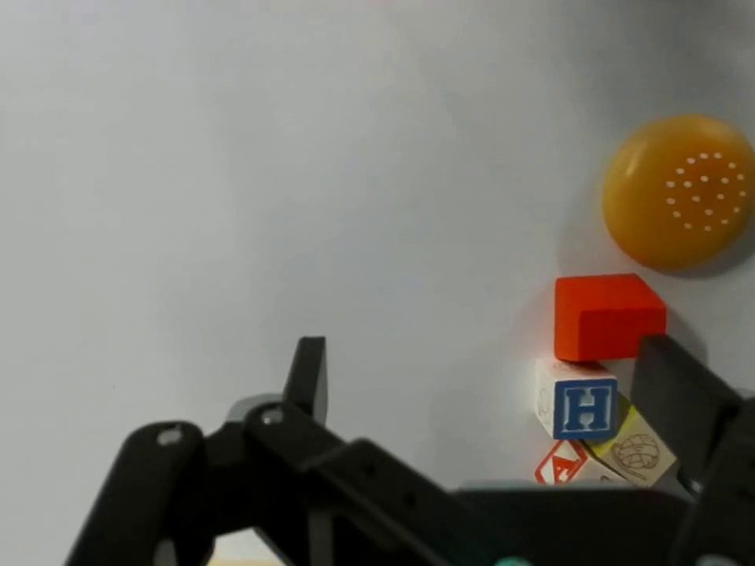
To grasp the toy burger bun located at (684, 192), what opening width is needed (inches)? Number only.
2.6

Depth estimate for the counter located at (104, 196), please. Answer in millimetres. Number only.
266

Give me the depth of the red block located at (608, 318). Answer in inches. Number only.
9.7

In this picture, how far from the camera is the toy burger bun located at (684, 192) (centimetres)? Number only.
24.9

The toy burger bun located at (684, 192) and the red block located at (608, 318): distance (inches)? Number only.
2.5

